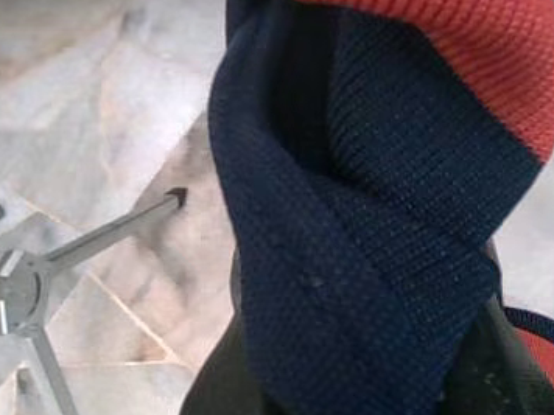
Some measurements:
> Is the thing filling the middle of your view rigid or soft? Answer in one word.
Soft
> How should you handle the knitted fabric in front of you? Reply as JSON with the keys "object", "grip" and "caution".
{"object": "knitted fabric", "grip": "pinch a fold gently but firmly", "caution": "lift slowly so it does not stretch or snag"}
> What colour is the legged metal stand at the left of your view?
The legged metal stand is grey.
> What's the distance to point (143, 366) from the camera position in cm? A rough figure will do.
81
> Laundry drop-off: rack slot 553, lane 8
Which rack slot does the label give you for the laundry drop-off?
The label gives rack slot 553.
